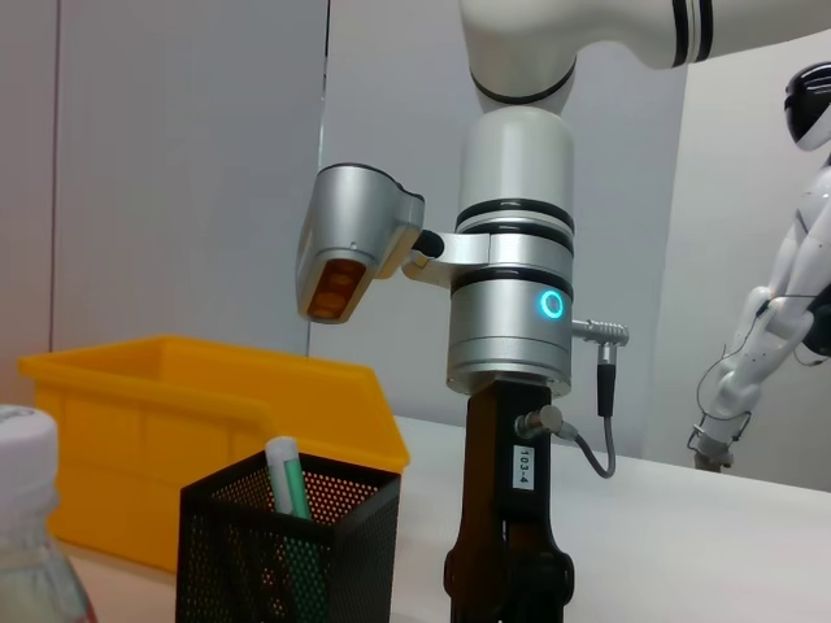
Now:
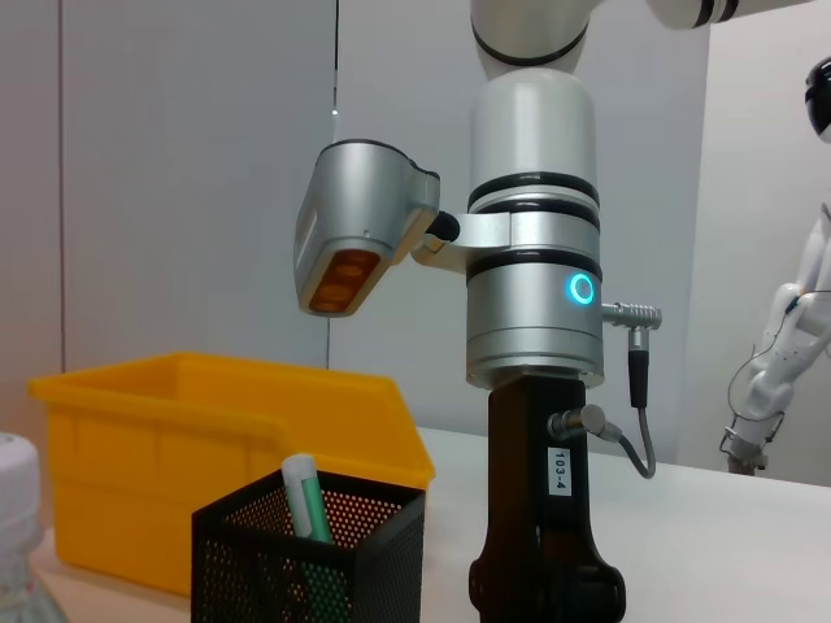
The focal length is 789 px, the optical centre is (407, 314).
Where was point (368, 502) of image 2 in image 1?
[346, 484]
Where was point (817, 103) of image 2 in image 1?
[796, 111]
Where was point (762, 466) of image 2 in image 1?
[728, 464]
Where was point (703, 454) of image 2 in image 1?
[670, 451]
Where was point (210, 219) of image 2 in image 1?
[198, 206]
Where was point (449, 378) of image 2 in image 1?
[427, 369]
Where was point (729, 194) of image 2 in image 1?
[706, 196]
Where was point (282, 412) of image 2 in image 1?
[264, 396]
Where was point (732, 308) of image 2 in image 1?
[706, 309]
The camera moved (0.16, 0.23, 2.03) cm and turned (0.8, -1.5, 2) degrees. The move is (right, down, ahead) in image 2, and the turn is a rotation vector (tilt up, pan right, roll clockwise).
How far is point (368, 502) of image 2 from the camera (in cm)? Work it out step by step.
Match in image 1: (346, 484)
Lens distortion: small
Without the rotation = (346, 484) rotated by (-0.8, 1.5, -2) degrees = (373, 497)
Parallax in x = 373 − 368 = 5 px, too small to triangulate
Depth by eye ≈ 35.8 cm
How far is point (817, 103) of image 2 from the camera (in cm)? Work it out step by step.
Match in image 1: (796, 111)
Lens distortion: small
Without the rotation = (796, 111) rotated by (-0.8, 1.5, -2) degrees = (813, 106)
Parallax in x = 813 − 817 = -4 px, too small to triangulate
Depth by eye ≈ 188.9 cm
